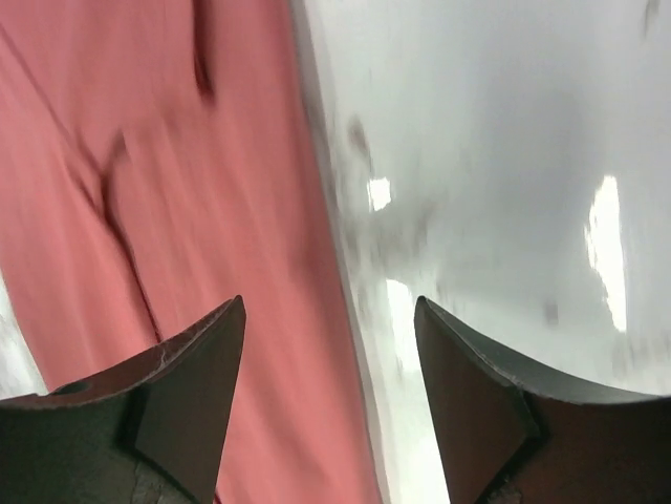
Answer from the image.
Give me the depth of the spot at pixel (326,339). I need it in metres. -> 0.183 m.
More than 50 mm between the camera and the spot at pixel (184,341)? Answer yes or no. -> Yes.
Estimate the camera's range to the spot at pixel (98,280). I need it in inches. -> 9.6 in.
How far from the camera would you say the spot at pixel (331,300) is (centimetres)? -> 17.8 cm.
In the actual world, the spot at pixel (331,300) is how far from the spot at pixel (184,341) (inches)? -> 3.3 in.
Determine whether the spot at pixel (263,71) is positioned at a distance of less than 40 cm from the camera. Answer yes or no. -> Yes.
